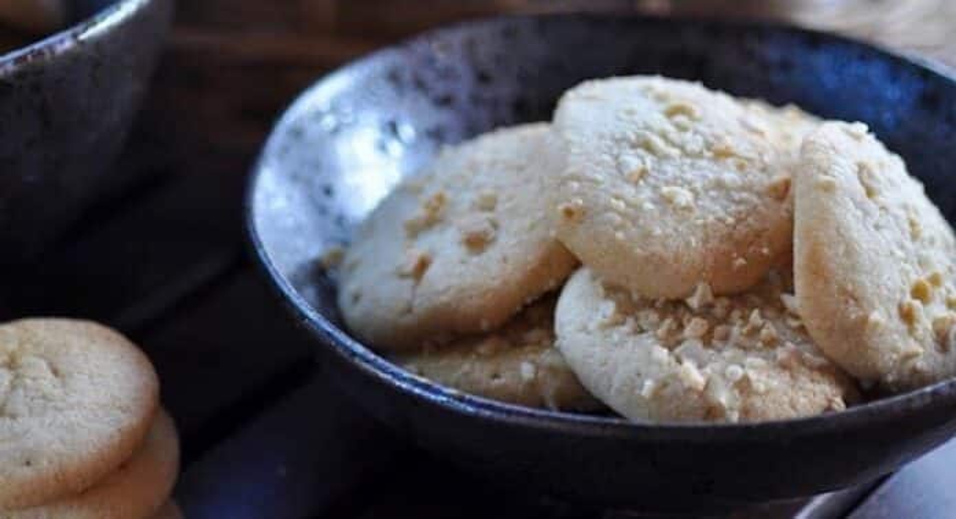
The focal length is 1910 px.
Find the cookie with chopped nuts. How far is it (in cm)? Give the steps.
Pixel: (695, 353)
Edges: (558, 331), (852, 383)
Apparent size = sqrt((852 - 558)^2 + (383 - 331)^2) = 299 px
True size: about 5.8 cm
Depth = focal length * true size / apparent size = 1910 * 5.8 / 299 = 37.1 cm
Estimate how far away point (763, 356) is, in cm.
37.2
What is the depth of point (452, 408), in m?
0.36
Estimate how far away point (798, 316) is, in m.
0.38
